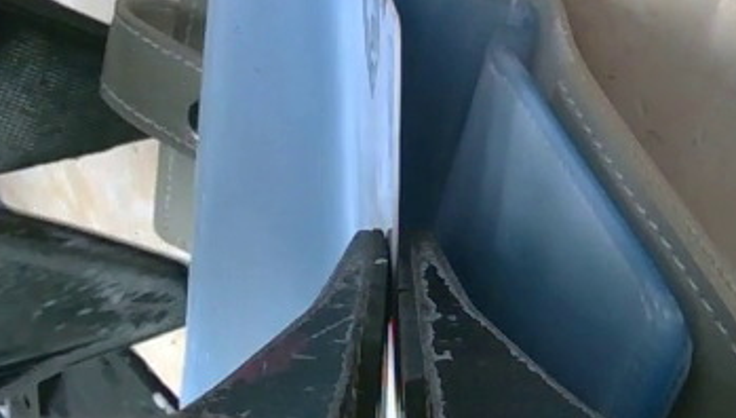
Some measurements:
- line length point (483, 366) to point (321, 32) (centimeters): 8.1
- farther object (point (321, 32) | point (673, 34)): point (321, 32)
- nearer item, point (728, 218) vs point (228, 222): point (728, 218)
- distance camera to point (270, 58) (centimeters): 15.8
